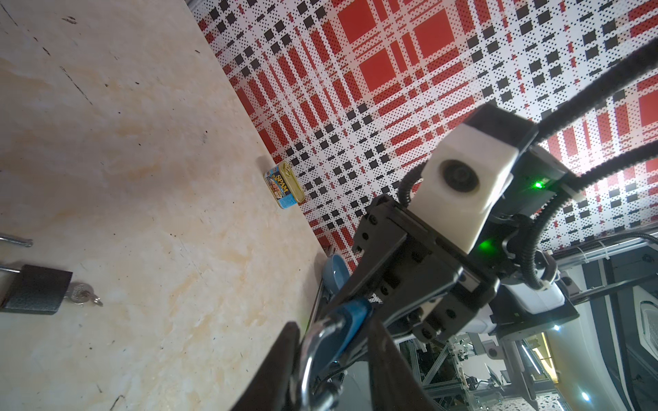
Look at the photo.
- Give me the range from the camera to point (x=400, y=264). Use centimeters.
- Approximately 16.5 centimeters
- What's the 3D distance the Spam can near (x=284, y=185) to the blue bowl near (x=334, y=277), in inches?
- Approximately 9.9 inches
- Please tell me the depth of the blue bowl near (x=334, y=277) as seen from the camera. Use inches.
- Approximately 23.3 inches
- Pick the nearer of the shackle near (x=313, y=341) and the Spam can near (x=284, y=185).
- The shackle
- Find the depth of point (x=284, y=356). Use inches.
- Approximately 2.9 inches
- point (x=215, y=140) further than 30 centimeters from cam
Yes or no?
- Yes
